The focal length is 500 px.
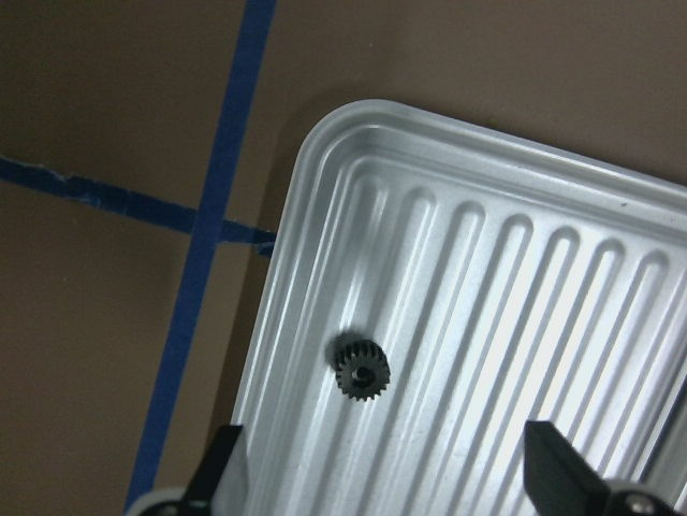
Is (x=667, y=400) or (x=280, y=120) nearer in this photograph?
(x=280, y=120)

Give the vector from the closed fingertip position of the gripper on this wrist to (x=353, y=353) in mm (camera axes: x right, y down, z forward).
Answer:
(-9, -21, 34)

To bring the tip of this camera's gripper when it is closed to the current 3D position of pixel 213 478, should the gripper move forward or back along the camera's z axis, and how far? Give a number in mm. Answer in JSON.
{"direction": "back", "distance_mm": 50}

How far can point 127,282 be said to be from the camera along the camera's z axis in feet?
0.634

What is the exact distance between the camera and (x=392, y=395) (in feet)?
0.689

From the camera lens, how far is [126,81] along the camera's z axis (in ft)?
0.578

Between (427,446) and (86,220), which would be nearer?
(86,220)

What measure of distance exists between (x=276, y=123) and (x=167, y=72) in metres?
0.041

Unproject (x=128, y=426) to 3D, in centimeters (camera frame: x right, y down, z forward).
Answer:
(-9.0, 7.0, 20.7)

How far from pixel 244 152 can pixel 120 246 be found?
0.060 metres

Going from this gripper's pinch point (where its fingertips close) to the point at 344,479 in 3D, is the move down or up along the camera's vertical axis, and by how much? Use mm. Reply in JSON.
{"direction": "down", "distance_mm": 39}

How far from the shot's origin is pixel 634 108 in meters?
0.189

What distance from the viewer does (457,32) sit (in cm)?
17.9

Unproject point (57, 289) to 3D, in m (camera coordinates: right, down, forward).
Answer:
(-0.111, 0.012, 0.192)

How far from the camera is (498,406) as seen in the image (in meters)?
0.214

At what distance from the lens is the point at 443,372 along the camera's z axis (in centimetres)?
20.9

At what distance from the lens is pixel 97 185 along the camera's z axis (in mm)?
184

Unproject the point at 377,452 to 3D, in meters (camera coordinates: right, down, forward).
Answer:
(0.014, 0.084, 0.216)

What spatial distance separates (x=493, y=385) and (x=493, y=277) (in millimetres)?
47

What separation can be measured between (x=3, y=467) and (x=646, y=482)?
11.16 inches

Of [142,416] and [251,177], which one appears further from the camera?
[142,416]

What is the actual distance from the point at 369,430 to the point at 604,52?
0.573 feet

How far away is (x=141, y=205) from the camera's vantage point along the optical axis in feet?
0.612

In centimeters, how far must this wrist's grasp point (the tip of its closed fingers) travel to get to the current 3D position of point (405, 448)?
6.3

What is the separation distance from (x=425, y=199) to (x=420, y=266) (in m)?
0.026
